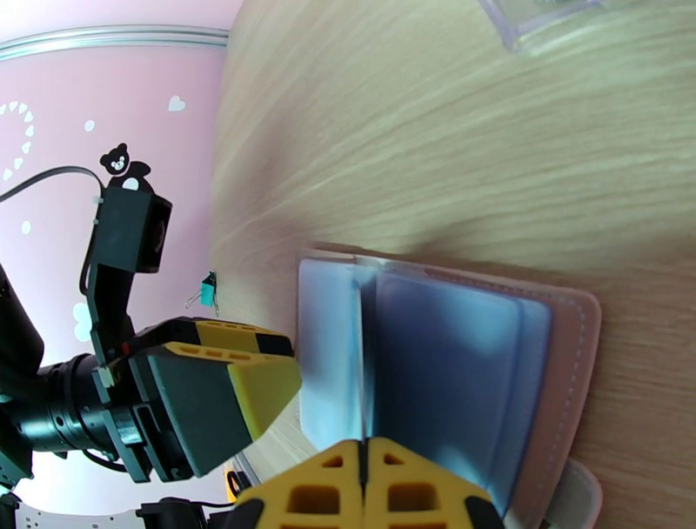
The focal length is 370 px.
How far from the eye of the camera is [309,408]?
0.576 ft

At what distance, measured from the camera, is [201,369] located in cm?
13.2

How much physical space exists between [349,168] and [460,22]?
3.29 inches

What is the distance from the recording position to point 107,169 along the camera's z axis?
1.681ft

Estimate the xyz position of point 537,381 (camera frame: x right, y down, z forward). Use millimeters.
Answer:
(40, 24, 72)

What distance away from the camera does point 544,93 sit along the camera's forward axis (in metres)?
0.075

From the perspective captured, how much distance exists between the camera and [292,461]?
240mm

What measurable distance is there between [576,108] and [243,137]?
1.140 feet

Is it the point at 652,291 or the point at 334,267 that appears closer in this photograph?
the point at 652,291

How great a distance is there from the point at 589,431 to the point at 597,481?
0.014 metres

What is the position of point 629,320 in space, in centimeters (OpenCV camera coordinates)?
(5.7, 1.0, 6.1)

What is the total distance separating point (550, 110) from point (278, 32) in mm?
283

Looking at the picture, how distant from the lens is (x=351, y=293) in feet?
0.468

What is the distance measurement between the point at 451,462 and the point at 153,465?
131 millimetres

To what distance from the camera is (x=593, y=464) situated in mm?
64

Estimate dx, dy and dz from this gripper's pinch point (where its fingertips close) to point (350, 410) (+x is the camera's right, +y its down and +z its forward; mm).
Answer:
(-6, 6, 51)

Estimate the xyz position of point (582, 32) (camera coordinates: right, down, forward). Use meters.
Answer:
(0.056, -0.060, 0.061)

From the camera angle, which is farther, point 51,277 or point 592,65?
point 51,277

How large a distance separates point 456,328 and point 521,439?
0.115ft

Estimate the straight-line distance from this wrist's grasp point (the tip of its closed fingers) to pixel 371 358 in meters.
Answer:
0.045

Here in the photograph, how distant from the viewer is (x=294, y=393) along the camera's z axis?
0.532 ft

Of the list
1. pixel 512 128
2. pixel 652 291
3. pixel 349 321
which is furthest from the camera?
pixel 349 321

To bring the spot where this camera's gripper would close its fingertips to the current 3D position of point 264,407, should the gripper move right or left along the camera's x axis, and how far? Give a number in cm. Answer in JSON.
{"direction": "left", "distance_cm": 4.2}

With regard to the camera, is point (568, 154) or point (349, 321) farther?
point (349, 321)

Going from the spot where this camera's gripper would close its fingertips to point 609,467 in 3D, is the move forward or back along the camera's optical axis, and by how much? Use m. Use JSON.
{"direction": "back", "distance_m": 0.030}

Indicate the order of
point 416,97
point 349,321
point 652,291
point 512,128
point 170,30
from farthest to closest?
point 170,30
point 349,321
point 416,97
point 512,128
point 652,291

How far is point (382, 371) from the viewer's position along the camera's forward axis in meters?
0.124
